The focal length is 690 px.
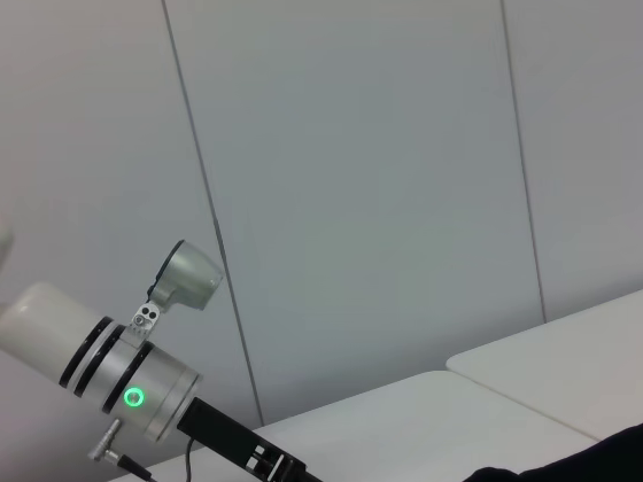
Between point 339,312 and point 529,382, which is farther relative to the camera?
point 339,312

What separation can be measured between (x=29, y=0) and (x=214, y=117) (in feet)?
0.698

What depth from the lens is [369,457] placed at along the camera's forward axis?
0.649 metres

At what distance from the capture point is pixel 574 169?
35.95 inches

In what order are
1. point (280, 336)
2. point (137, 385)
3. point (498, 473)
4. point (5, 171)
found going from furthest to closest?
point (280, 336) → point (5, 171) → point (498, 473) → point (137, 385)

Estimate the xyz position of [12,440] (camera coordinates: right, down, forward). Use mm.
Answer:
(-333, 215, 749)

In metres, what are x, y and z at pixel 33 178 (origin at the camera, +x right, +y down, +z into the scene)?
(-0.299, -0.065, 0.725)

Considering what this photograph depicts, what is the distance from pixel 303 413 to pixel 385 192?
10.96 inches

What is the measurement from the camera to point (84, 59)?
2.372 feet

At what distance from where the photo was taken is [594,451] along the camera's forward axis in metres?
0.566

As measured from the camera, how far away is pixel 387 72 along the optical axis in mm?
820

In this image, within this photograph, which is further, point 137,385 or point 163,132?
point 163,132

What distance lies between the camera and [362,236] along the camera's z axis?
840 millimetres

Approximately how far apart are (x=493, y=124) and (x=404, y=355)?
1.010ft

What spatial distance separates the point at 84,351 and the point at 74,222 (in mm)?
311

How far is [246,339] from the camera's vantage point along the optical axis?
32.10 inches

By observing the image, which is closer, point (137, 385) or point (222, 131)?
point (137, 385)

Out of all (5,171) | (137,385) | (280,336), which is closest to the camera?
(137,385)

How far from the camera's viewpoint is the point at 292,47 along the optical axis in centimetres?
78.3

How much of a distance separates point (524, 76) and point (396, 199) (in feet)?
0.727

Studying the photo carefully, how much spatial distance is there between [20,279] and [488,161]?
56.2 cm

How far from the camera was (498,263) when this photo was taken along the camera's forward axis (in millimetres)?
901

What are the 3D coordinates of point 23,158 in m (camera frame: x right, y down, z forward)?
(-0.307, -0.084, 0.719)
